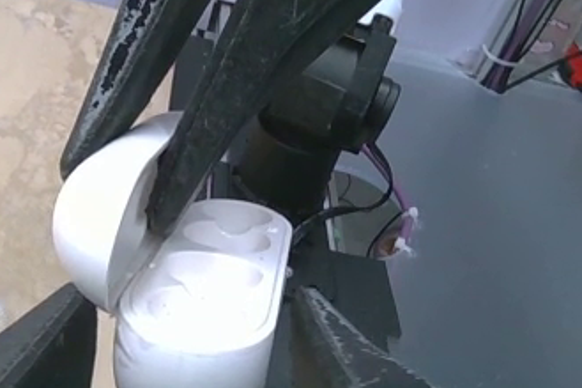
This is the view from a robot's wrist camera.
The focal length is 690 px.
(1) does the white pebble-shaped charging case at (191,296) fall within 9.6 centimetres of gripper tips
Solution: Yes
